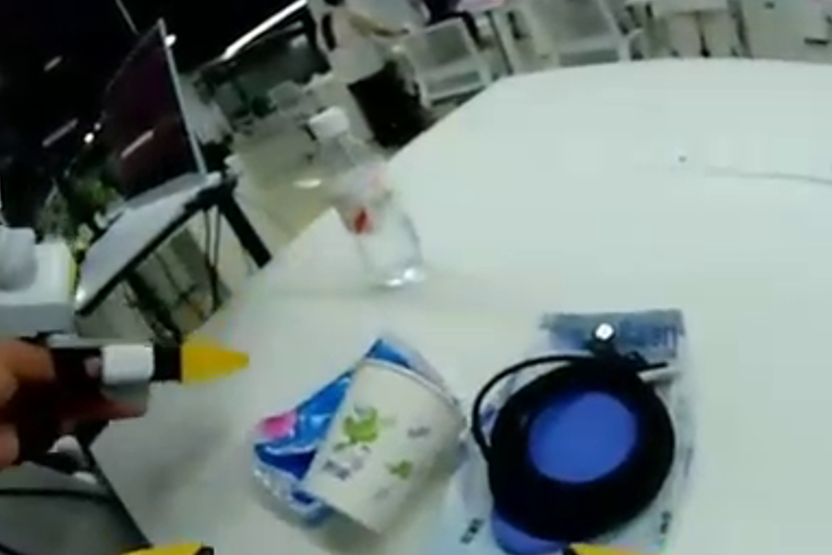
1. If depth keying removed only the more distant of the paper cup and the bottle at [370, 213], would the bottle at [370, 213] stay in the picture?
no
2. Sorting items by how far they are from the camera, farthest first, does the paper cup come after the bottle at [370, 213]?
yes
